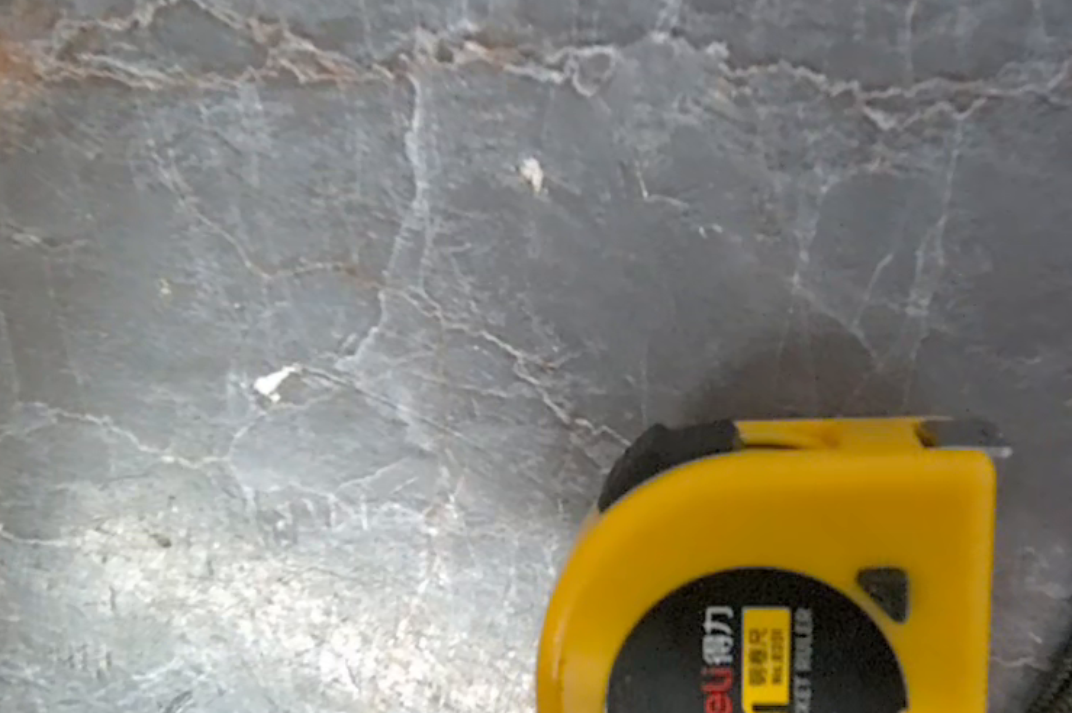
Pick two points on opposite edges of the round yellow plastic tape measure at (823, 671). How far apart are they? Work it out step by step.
True size: about 5.2 cm
Endpoints: (540, 661), (985, 678)
Apparent size = sqrt((985 - 540)^2 + (678 - 661)^2) = 445 px
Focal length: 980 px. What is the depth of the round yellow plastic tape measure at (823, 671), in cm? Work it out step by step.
Depth = focal length * true size / apparent size = 980 * 5.2 / 445 = 11.5 cm
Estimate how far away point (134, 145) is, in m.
0.137
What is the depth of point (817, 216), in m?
0.129
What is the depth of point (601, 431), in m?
0.138
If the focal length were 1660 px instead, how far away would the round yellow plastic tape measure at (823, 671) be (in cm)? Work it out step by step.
Depth = focal length * true size / apparent size = 1660 * 5.2 / 445 = 19.4 cm
